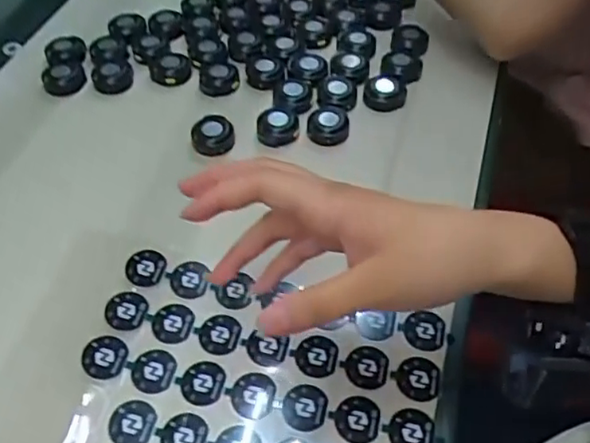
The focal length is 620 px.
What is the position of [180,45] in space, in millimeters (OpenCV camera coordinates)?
(-92, -141, 494)

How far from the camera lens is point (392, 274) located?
249 mm

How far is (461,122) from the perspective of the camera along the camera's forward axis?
1.602 ft

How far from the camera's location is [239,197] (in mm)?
263

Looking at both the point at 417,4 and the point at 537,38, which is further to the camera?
the point at 417,4

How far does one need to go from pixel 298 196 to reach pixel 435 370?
0.438ft

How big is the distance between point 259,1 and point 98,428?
368 mm

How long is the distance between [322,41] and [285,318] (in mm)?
297

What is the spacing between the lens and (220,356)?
332mm

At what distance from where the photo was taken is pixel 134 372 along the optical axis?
1.071 feet

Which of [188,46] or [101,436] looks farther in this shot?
[188,46]

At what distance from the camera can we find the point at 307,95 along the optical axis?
446 millimetres

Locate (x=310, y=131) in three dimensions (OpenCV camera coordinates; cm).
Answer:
(1.0, -6.3, 42.8)

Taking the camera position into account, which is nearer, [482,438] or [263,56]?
[482,438]

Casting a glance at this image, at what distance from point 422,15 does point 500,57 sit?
0.368ft

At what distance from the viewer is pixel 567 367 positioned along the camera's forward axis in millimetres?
270

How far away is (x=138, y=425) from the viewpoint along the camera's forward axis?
30.8 cm

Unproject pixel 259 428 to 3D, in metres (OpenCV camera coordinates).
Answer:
(-0.018, 0.104, 0.309)

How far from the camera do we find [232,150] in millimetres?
432

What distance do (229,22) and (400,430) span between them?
1.169 ft

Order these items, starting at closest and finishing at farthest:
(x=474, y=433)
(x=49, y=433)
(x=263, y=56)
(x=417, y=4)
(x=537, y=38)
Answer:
(x=49, y=433), (x=474, y=433), (x=537, y=38), (x=263, y=56), (x=417, y=4)

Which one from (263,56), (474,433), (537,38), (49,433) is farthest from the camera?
(263,56)

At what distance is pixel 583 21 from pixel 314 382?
1.052ft
